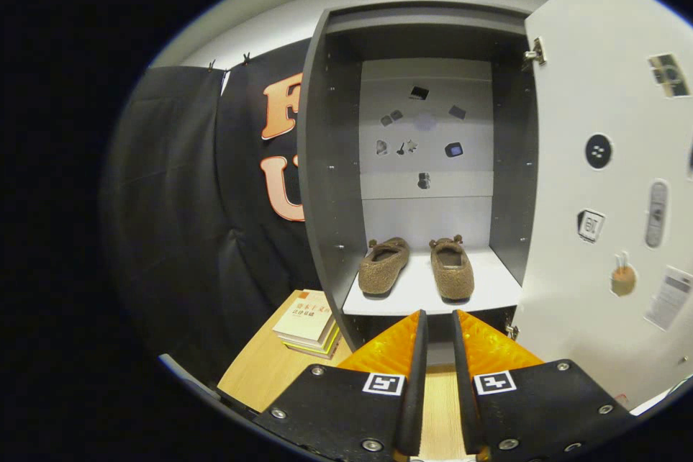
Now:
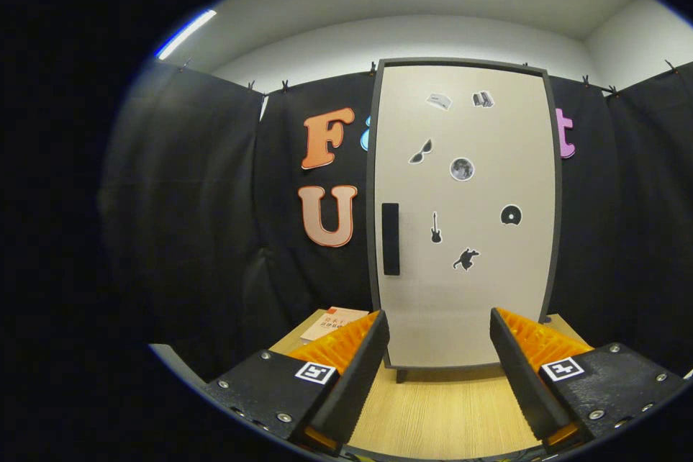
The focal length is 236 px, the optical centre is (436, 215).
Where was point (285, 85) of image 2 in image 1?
[246, 57]
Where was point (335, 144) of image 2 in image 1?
[295, 109]
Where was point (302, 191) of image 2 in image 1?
[265, 164]
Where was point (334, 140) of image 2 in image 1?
[294, 105]
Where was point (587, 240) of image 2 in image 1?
hidden
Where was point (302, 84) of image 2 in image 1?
[264, 54]
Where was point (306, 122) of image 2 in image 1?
[266, 90]
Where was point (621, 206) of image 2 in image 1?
hidden
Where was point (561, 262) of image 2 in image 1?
hidden
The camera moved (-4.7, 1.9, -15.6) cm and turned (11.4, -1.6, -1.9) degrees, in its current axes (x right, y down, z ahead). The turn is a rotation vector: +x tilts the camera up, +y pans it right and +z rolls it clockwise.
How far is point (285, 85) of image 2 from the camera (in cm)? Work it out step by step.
Same point in image 1: (246, 57)
Lens distortion: too large to triangulate
Depth by eye ≈ 90.9 cm
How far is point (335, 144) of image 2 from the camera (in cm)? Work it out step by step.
Same point in image 1: (295, 109)
Lens distortion: too large to triangulate
Depth by eye ≈ 92.4 cm
